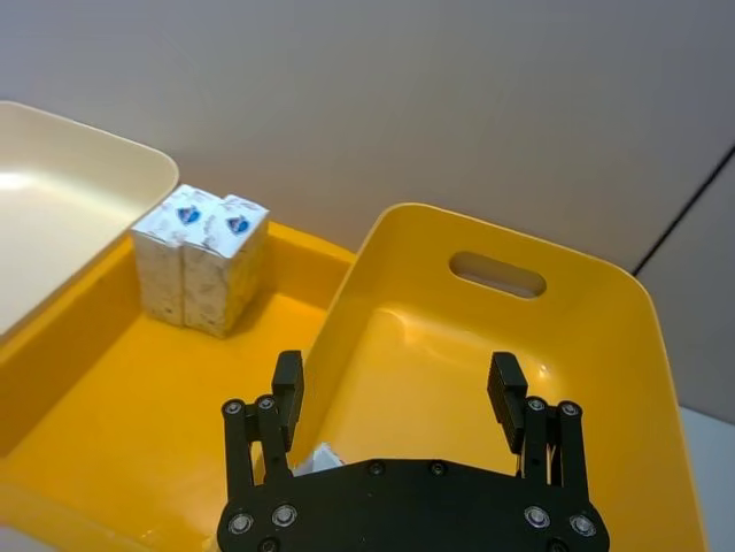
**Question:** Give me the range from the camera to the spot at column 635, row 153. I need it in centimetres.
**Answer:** 27.9 centimetres.

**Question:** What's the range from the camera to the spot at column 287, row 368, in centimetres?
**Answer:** 15.9 centimetres.

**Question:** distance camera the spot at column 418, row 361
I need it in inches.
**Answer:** 15.3 inches.

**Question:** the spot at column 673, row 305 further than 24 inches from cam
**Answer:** No.

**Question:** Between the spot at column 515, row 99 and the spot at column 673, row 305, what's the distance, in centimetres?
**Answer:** 20.0 centimetres.

